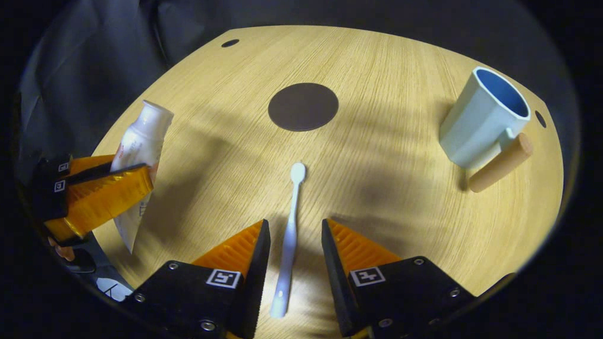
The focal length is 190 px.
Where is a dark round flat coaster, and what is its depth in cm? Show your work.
Location: (302, 106)
Opposite edges: (268, 107), (338, 107)
Size in the image = 338 − 268 = 70 px
Physical size ≈ 9.3 cm
Distance from the camera = focal length × physical size ÷ size in the image = 190 × 9.3 ÷ 70 = 25.2 cm
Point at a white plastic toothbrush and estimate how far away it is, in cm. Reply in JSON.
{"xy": [289, 226], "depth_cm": 15.2}
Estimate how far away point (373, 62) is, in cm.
28.7
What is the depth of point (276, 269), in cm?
13.3
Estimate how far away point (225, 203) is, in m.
0.180
